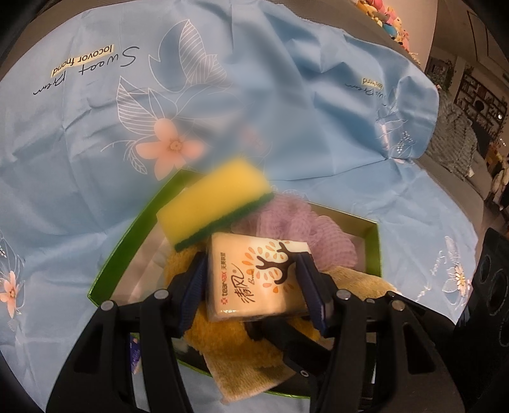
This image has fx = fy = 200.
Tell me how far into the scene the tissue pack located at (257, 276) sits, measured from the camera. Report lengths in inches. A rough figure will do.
4 inches
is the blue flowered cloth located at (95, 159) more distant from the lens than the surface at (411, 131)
no
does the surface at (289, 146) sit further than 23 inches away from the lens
no
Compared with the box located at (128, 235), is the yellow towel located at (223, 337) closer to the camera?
yes
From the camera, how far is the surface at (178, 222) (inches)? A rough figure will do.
4 inches
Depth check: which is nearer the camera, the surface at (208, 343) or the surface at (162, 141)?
the surface at (208, 343)
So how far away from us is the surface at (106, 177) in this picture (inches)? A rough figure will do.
8 inches
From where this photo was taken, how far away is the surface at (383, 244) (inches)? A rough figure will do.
11 inches
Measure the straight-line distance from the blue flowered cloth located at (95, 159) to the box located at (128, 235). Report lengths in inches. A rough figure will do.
4 inches
